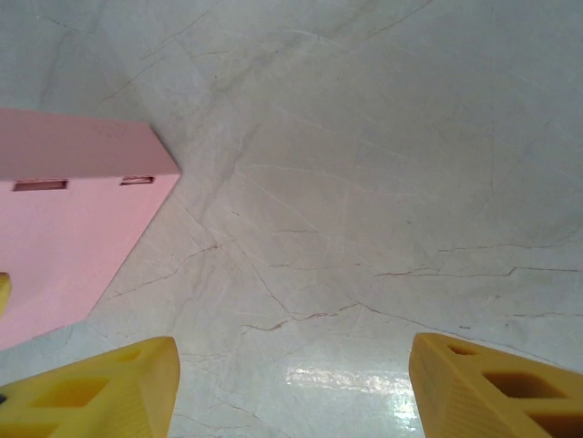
What's the range from the camera to the spot at <385, 123> (centimetres)?
~14.4 cm
Hey, which is nearer the camera, the spot at <256, 30> or the spot at <459, 307>?
the spot at <459, 307>
Straight-line distance, the spot at <256, 30> to the spot at <459, 307> (centimetres)?
~15.1 cm
How far is the spot at <512, 347> from the spot at <385, 123> (centimetres)?
~9.7 cm
From where this photo was taken, how far away is the spot at <441, 36> (centimetres)?
~13.1 cm
hey which is further back, the spot at <168, 69> or the spot at <512, 347>
the spot at <168, 69>
